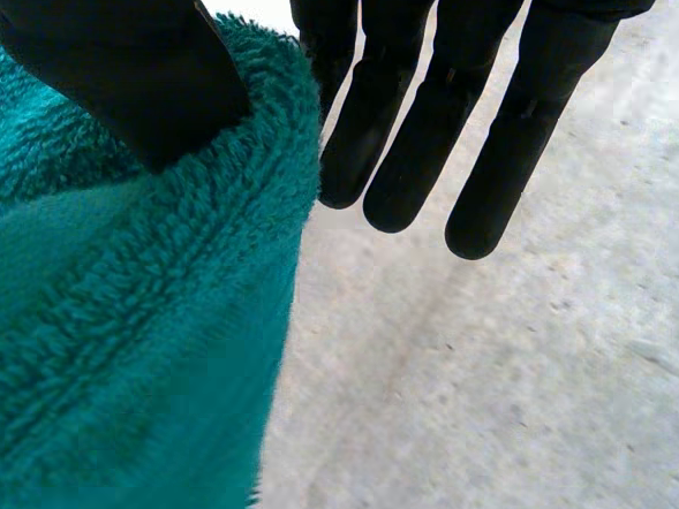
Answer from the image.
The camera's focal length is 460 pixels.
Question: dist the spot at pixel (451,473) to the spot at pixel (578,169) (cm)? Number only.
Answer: 51.7

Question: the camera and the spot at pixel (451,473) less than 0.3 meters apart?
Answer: No.

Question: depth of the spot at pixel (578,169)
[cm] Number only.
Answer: 73.8

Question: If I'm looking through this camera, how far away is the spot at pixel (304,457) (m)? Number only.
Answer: 0.754

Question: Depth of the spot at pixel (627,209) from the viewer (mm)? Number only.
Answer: 695

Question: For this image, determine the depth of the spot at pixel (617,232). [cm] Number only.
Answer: 69.0

